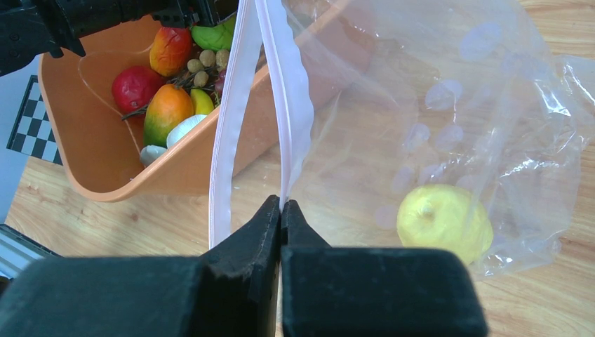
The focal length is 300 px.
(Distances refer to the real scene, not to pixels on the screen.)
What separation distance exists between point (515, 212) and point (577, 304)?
3.70 inches

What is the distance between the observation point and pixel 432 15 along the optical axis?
1.152ft

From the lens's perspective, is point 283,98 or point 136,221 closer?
point 283,98

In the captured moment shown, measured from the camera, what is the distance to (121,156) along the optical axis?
395 mm

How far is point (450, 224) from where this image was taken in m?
0.28

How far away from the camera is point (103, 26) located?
278 mm

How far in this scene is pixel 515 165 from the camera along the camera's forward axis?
0.31 meters

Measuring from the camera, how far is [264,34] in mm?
123

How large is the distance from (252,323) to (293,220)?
0.166 feet

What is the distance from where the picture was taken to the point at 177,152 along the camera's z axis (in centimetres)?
25.7

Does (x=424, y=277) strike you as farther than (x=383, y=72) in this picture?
No

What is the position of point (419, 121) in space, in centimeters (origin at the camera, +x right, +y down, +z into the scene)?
(14.7, -5.3, 35.0)

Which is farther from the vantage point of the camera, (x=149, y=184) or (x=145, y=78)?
(x=145, y=78)

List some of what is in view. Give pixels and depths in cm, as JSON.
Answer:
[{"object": "zip-top bag", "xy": [434, 91], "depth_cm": 35.0}, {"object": "zipper", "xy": [294, 106], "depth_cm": 13.0}]

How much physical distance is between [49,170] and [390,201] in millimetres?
653

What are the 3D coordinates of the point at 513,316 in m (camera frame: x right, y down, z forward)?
(0.217, 0.148, 0.295)

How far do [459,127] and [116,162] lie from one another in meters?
0.42

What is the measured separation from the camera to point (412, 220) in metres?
0.29
